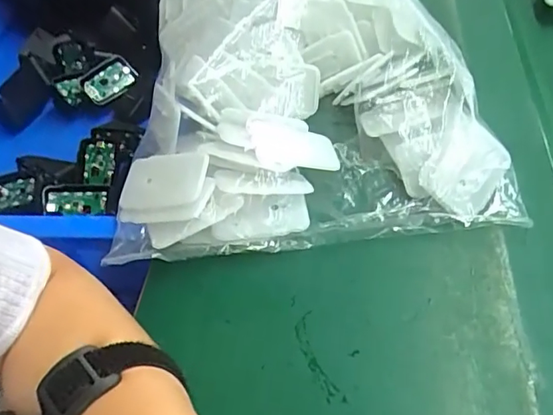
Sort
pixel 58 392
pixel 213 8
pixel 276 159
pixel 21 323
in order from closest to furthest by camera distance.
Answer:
1. pixel 58 392
2. pixel 21 323
3. pixel 276 159
4. pixel 213 8

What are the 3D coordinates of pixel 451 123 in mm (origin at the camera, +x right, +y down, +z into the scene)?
(128, -62, 373)

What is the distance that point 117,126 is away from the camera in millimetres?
593

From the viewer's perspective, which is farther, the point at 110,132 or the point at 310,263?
the point at 110,132

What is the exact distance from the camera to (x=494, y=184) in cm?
36.1

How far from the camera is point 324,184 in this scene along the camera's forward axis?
1.324 feet

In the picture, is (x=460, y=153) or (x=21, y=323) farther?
(x=460, y=153)

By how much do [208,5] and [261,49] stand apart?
81mm

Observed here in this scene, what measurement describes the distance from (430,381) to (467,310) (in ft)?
0.168

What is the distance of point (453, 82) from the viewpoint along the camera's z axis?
15.08 inches

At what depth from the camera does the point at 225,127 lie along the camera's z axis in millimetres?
397

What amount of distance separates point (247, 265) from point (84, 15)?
52.2 centimetres

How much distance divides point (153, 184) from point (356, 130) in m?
0.162

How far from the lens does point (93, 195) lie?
1.782 feet

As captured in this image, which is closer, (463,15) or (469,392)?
(469,392)

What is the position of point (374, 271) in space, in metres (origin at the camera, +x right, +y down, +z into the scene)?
(0.067, 0.043, 0.349)

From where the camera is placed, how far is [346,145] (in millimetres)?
410

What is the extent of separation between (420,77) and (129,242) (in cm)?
25.1

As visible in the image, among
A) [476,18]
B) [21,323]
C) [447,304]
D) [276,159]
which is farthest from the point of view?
[476,18]

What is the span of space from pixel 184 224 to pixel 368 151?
156mm

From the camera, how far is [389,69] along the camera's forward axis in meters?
0.416

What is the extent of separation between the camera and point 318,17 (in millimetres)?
426

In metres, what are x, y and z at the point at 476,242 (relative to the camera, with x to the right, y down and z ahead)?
(0.136, 0.024, 0.347)
